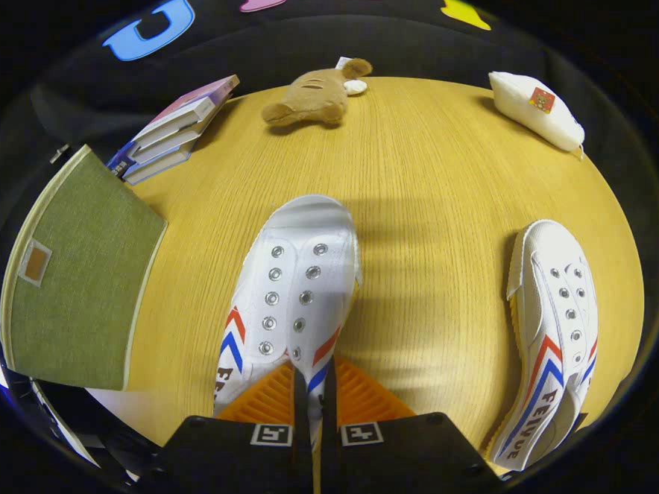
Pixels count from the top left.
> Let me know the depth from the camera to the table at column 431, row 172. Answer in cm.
24.1
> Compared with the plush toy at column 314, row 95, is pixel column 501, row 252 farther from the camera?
nope
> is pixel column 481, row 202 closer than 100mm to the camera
nope
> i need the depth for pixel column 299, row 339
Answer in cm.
12.9
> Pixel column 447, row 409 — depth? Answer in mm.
126
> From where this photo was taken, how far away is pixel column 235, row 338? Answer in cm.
13.9
